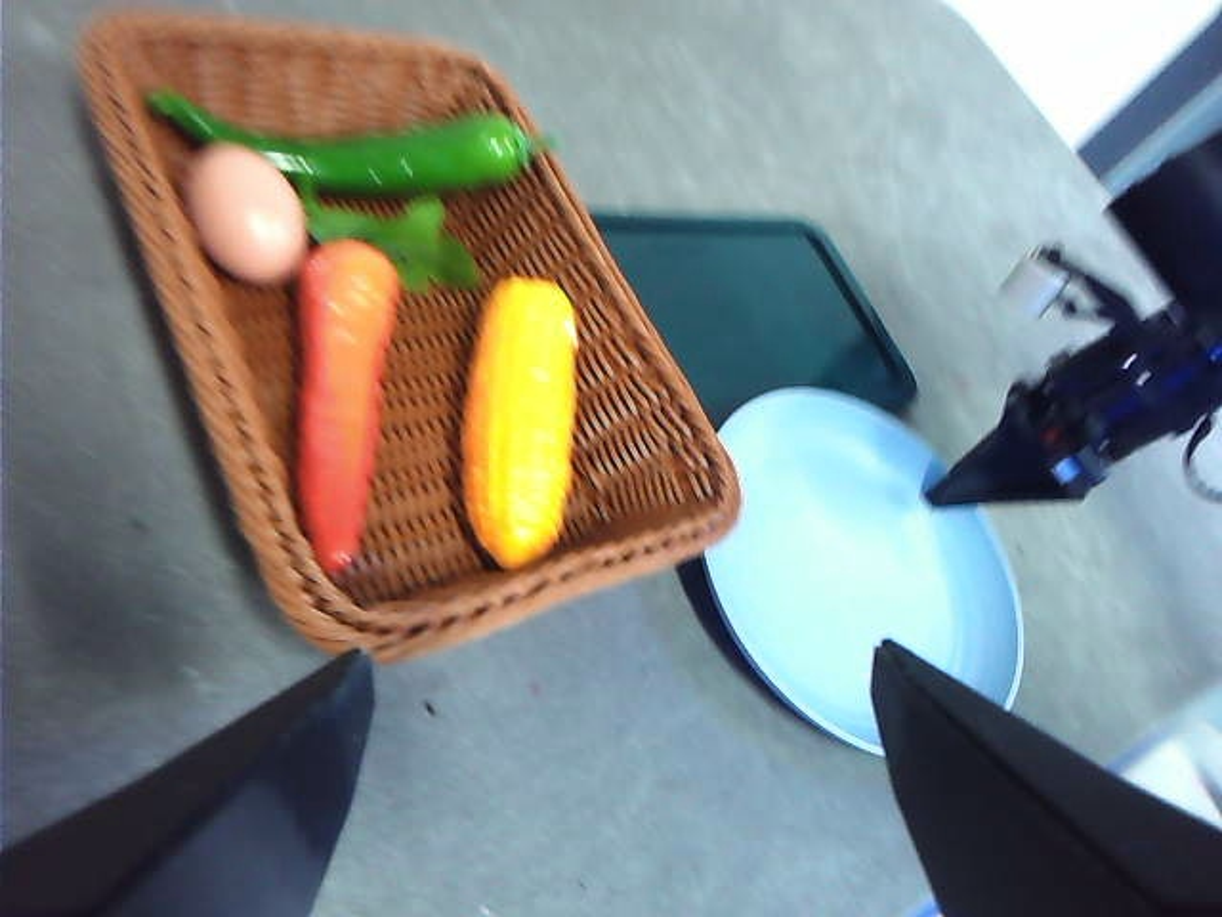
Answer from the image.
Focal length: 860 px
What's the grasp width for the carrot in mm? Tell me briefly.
Close to 31 mm.
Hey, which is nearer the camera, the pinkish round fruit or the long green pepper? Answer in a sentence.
The pinkish round fruit is closer.
